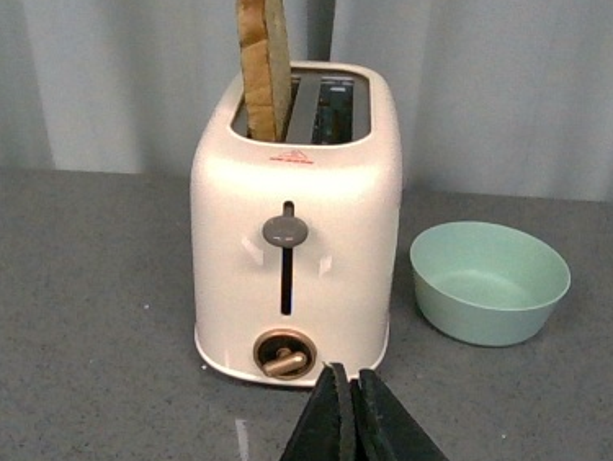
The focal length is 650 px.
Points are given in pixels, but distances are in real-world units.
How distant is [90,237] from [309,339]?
0.294m

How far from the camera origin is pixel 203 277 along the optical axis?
396 mm

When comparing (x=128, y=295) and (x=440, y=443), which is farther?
(x=128, y=295)

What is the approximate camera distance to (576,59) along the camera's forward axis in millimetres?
632

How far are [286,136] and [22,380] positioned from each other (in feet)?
0.799

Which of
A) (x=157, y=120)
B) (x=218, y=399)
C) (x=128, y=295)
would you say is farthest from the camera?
(x=157, y=120)

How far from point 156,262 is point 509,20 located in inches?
15.40

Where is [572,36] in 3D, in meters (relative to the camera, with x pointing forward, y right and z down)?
(0.620, 0.248, -0.180)

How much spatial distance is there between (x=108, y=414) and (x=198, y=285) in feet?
0.335

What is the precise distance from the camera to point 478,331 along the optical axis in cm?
46.7

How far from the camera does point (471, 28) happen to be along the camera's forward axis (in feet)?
2.038

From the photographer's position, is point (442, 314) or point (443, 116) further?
point (443, 116)

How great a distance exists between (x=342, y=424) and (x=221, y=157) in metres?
0.295

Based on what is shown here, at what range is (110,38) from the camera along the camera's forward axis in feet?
2.081

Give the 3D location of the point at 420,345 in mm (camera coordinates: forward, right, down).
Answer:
(481, 84, 85)

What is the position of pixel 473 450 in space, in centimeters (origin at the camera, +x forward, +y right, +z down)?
(39.8, 10.2, 13.5)

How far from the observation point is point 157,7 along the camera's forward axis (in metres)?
0.640

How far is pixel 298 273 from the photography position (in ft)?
1.218

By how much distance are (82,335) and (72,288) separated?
2.64 inches

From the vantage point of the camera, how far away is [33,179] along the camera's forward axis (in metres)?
0.704

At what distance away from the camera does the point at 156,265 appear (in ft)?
1.841

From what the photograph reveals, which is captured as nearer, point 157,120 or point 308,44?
point 308,44

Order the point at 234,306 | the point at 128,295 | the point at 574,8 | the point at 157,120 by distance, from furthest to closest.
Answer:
1. the point at 157,120
2. the point at 574,8
3. the point at 128,295
4. the point at 234,306
